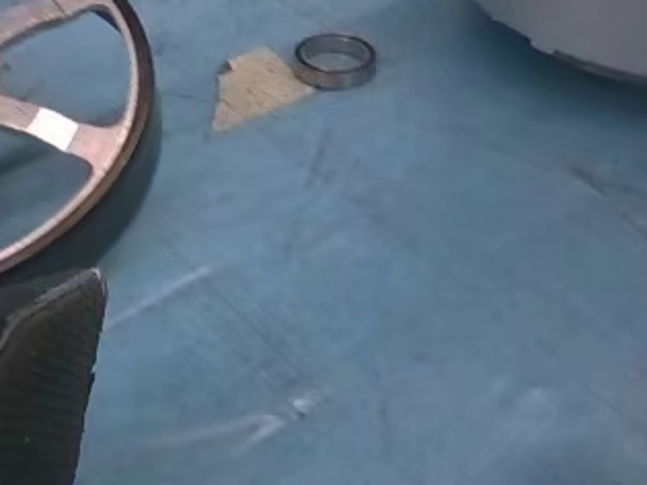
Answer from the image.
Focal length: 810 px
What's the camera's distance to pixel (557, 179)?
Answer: 16.7 centimetres
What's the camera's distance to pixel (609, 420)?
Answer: 12.4 centimetres
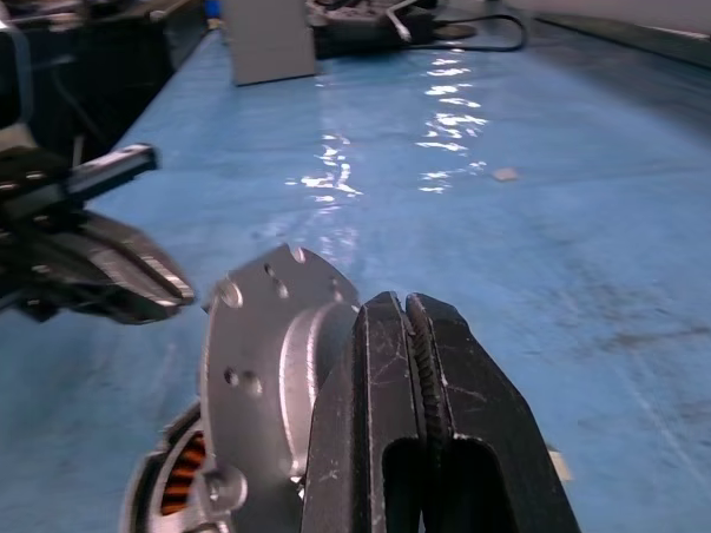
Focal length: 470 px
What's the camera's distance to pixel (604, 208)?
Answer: 32.1 centimetres
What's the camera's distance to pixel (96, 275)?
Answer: 15.0 centimetres
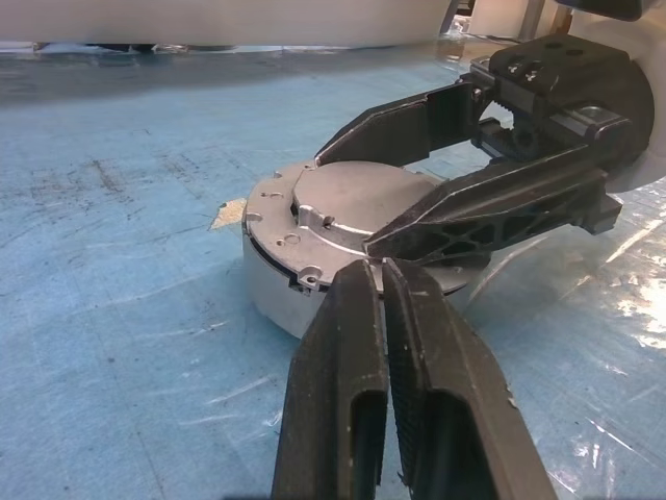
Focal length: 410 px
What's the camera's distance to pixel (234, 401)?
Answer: 12.8 centimetres
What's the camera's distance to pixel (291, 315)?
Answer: 13.2 centimetres
